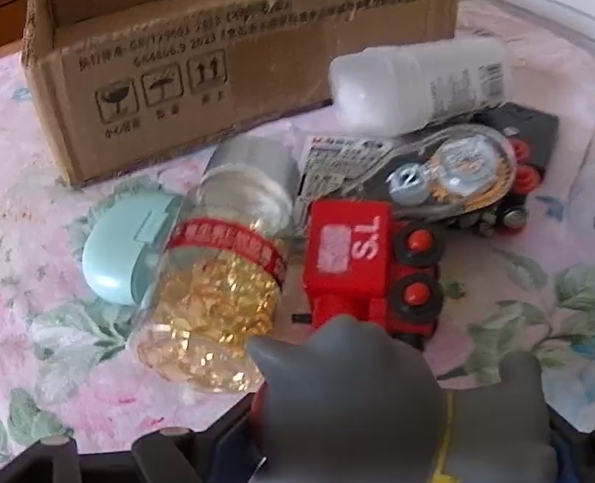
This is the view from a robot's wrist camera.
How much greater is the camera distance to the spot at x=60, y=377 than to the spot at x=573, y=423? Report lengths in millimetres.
29 mm.
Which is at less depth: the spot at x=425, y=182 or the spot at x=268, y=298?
The spot at x=268, y=298.
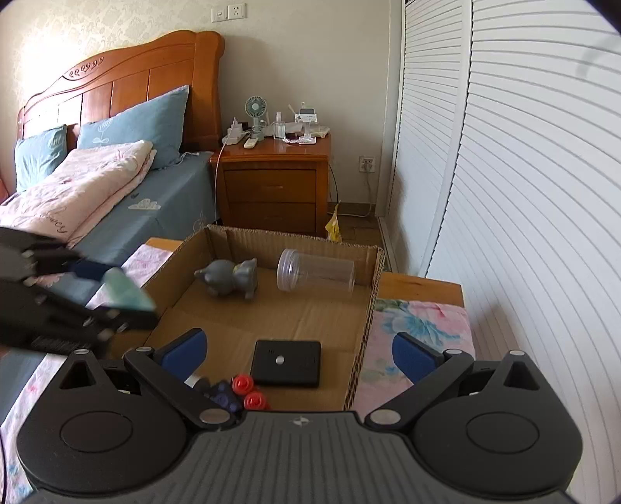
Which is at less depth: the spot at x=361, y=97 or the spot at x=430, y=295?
The spot at x=430, y=295.
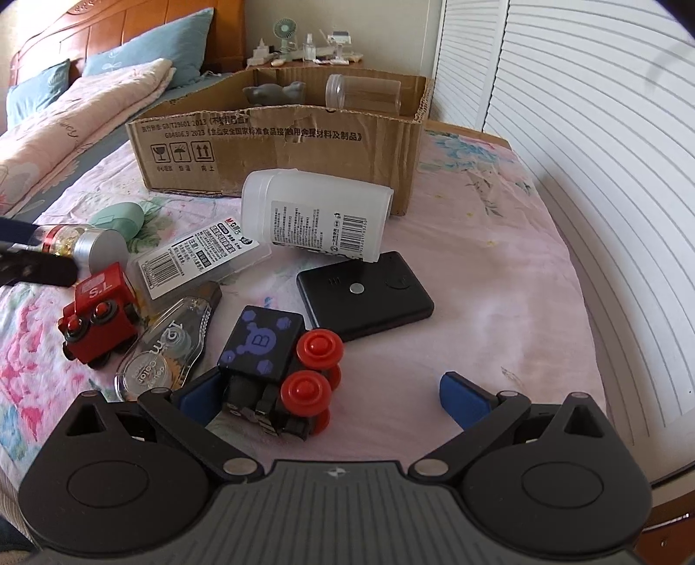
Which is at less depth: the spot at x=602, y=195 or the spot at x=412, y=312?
The spot at x=412, y=312.
